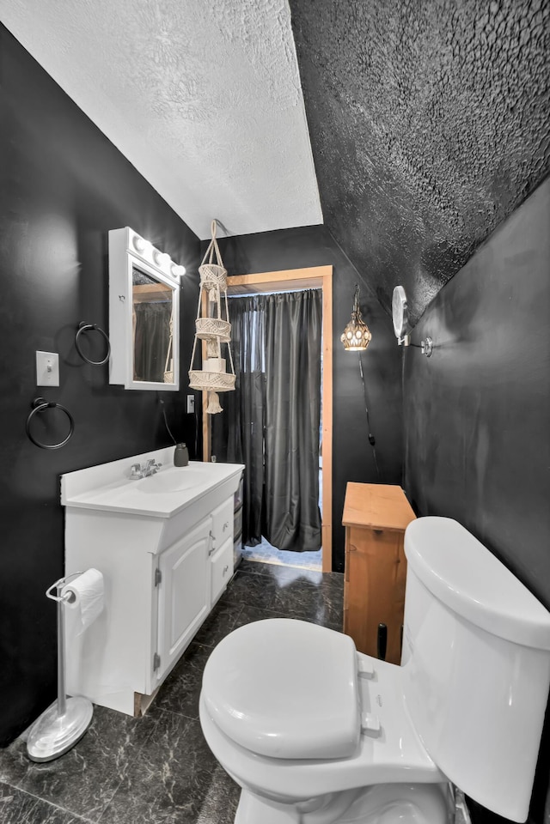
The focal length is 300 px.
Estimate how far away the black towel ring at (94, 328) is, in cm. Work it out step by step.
Edge pixels: (92, 323), (92, 365)
Physical size ≈ 18.9 cm
Size in the image = 365 − 323 = 42 px
Distance = focal length × physical size / size in the image = 300 × 18.9 / 42 = 135.0 cm
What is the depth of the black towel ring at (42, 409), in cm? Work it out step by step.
Edge pixels: (42, 397), (42, 449)
Physical size ≈ 20.2 cm
Size in the image = 449 − 397 = 52 px
Distance = focal length × physical size / size in the image = 300 × 20.2 / 52 = 116.5 cm
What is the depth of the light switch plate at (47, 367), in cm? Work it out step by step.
Edge pixels: (47, 352), (47, 387)
Physical size ≈ 13.9 cm
Size in the image = 387 − 352 = 35 px
Distance = focal length × physical size / size in the image = 300 × 13.9 / 35 = 119.1 cm
